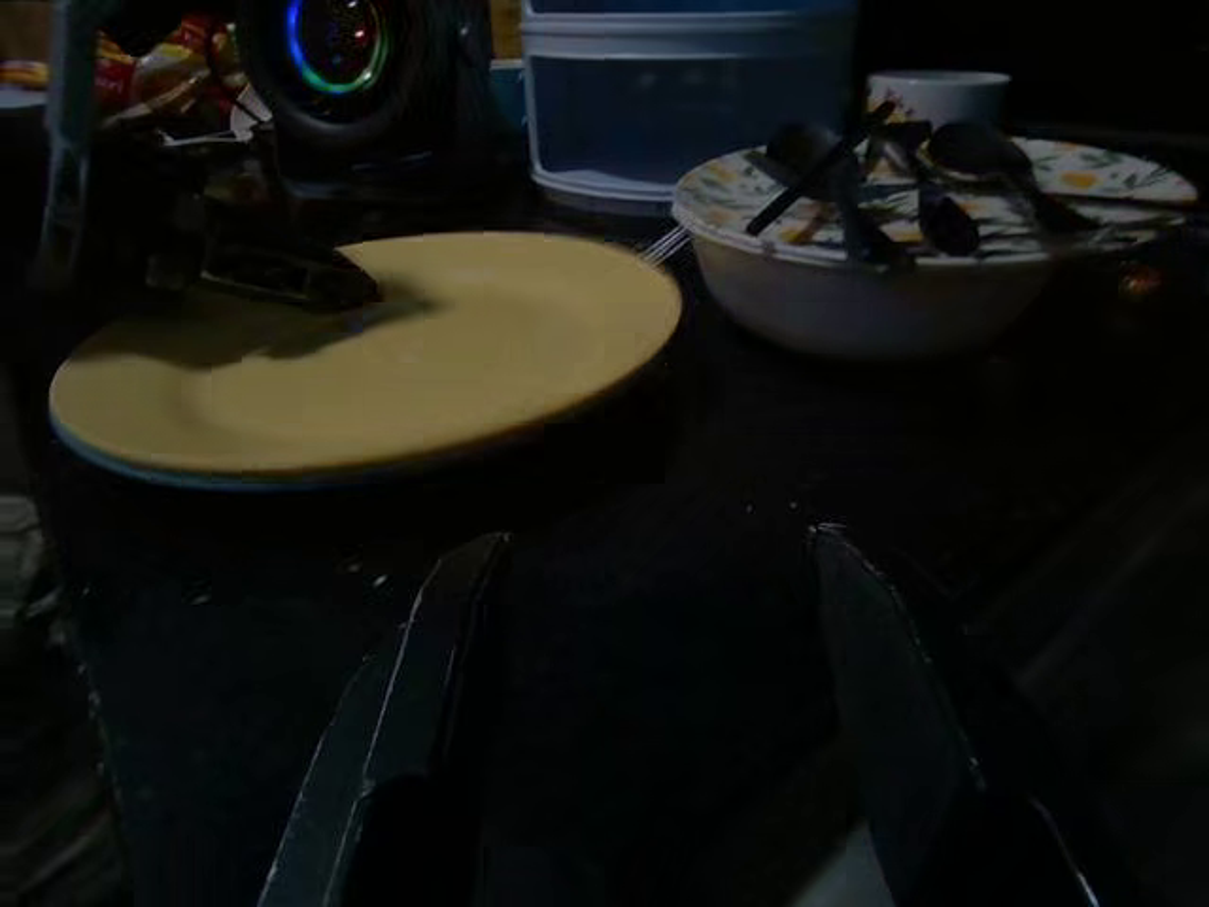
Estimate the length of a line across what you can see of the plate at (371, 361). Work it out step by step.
Physical size ≈ 20.0 cm
Endpoints: (51, 424), (681, 301)
Size in the image = √((681 − 51)² + (424 − 301)²) = 642 px
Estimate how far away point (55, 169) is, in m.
0.246
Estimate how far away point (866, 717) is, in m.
0.087
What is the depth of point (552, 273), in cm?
33.2
